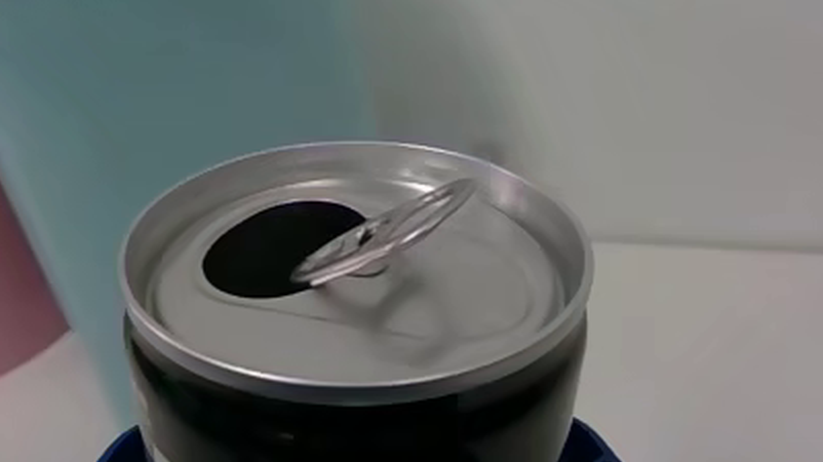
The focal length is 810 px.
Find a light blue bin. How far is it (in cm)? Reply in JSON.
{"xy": [91, 58], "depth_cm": 24.4}
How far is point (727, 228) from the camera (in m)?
0.400
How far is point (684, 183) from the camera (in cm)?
39.8
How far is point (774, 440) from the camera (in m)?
0.297
